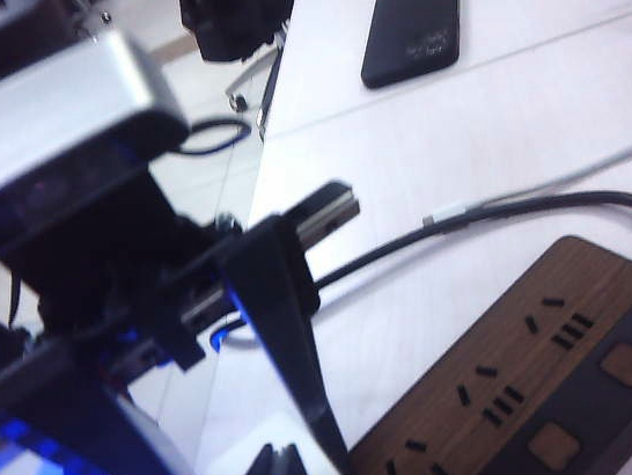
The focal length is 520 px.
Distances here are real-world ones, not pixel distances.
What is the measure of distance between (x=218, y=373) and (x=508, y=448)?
188 millimetres

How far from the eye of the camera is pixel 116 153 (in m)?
0.129

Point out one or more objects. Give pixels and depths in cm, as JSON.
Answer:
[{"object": "separate wood-faced strip", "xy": [517, 388], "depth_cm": 21.2}]

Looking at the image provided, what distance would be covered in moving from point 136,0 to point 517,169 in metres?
4.130

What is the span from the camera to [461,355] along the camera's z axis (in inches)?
9.15

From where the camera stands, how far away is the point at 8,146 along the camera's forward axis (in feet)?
0.373

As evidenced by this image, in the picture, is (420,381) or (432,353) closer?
(420,381)

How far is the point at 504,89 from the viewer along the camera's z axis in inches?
15.13

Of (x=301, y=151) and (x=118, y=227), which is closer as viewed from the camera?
(x=118, y=227)

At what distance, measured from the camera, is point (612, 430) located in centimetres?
18.8

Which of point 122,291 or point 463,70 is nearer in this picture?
point 122,291

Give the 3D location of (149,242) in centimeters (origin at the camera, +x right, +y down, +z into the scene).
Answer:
(-5.9, 0.2, 18.9)

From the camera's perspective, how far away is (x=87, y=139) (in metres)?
0.119

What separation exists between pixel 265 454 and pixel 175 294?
4.28 inches

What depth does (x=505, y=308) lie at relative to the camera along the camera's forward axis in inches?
9.34

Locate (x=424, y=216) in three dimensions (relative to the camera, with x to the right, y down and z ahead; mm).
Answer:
(70, -14, 340)

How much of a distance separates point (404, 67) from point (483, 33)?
0.236 feet

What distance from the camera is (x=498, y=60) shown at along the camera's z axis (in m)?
0.411
